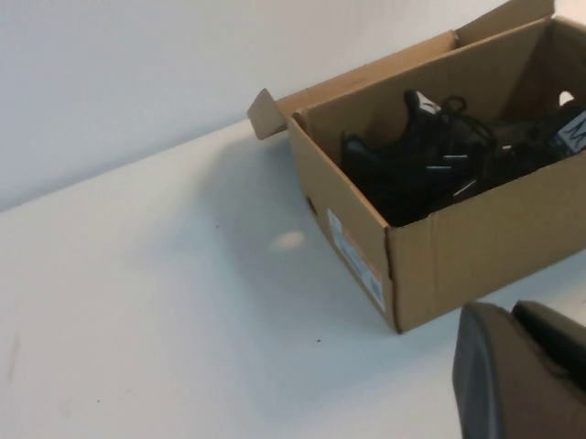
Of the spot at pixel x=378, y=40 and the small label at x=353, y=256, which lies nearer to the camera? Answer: the small label at x=353, y=256
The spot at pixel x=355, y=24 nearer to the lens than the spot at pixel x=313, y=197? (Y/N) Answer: N
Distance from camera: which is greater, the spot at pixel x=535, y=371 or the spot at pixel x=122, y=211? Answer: the spot at pixel x=122, y=211
